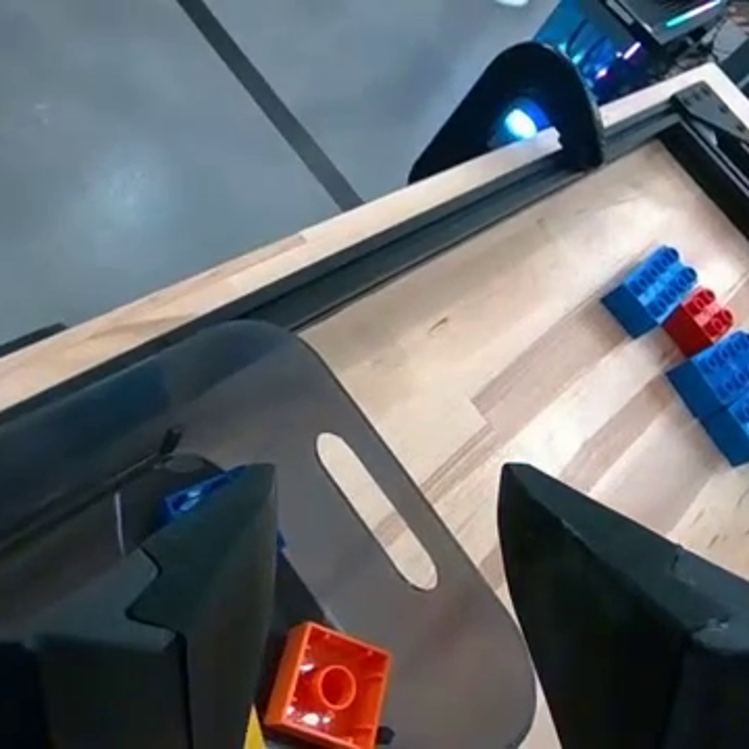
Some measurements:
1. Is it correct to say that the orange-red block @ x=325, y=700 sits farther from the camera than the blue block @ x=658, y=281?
no
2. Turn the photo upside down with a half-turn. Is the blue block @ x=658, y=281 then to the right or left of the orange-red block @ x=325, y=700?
left
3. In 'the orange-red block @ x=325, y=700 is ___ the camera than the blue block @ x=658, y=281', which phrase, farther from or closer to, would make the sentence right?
closer to
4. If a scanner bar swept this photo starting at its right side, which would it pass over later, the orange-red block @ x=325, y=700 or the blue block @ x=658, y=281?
the orange-red block
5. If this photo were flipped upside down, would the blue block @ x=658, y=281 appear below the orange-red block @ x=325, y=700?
yes
